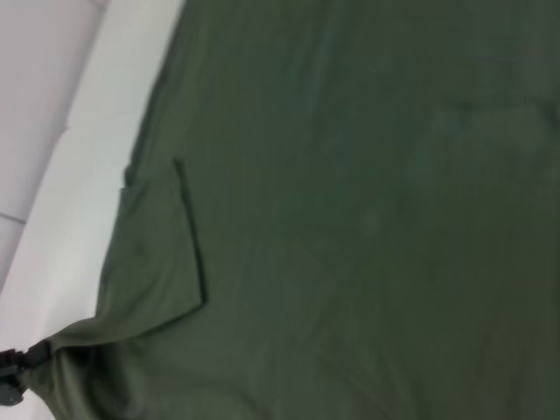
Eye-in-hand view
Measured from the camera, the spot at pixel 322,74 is 452 millimetres away.
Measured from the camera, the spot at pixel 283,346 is 374 millimetres away.
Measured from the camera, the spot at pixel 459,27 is 367 millimetres away.
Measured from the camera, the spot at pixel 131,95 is 724 millimetres away.
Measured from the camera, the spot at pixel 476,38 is 354 millimetres away.
